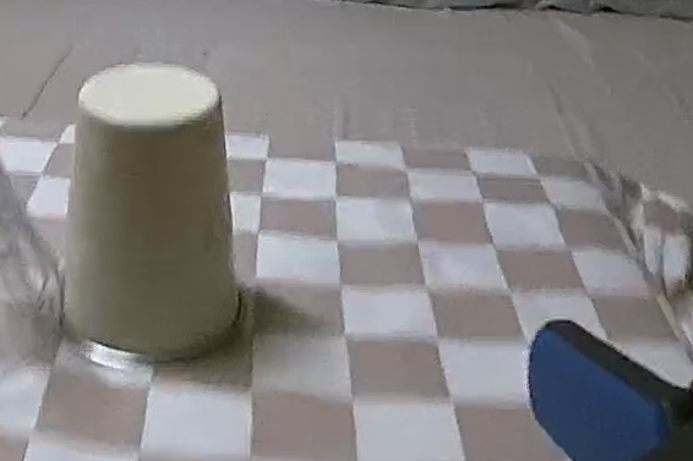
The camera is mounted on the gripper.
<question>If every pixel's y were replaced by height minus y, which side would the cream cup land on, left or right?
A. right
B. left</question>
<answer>B</answer>
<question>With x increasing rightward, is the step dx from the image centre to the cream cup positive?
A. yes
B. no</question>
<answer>B</answer>
